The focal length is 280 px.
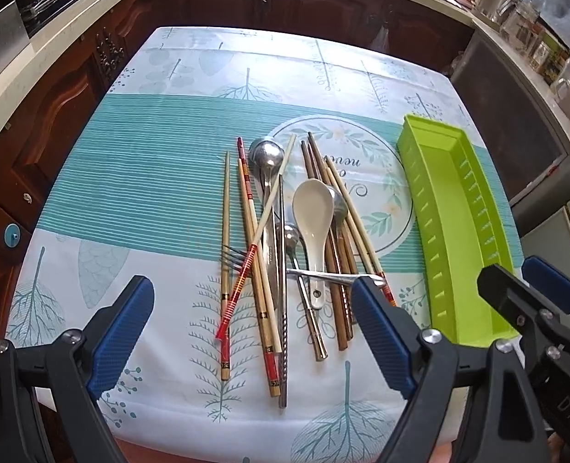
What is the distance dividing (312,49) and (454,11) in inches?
28.03

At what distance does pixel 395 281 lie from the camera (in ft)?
0.93

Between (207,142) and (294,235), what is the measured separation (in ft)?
0.51

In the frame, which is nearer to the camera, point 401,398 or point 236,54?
point 401,398

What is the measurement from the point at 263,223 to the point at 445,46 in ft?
3.44

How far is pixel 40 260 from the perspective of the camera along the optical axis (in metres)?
0.22

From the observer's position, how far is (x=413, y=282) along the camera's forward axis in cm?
28.6

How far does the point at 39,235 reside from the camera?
229mm

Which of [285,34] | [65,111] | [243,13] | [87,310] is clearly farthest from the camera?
[243,13]

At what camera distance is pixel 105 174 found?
276 mm

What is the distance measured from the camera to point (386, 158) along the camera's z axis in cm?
35.6

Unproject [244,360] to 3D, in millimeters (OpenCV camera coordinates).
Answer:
(-32, 114, 228)

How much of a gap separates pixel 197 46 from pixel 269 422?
0.56m

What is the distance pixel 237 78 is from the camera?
1.247ft

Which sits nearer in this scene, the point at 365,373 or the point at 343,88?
the point at 365,373

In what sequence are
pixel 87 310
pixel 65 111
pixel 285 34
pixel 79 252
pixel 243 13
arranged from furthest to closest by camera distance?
pixel 243 13
pixel 285 34
pixel 65 111
pixel 79 252
pixel 87 310

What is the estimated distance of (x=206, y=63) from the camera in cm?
38.9

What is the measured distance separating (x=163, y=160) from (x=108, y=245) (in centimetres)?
11.7

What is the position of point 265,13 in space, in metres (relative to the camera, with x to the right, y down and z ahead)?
(-0.045, -0.691, 0.707)

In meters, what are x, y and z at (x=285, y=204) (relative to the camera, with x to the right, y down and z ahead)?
(0.001, -0.028, 0.300)

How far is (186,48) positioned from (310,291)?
1.478ft

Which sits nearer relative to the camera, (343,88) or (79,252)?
(79,252)

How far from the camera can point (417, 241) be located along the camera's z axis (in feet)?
1.01
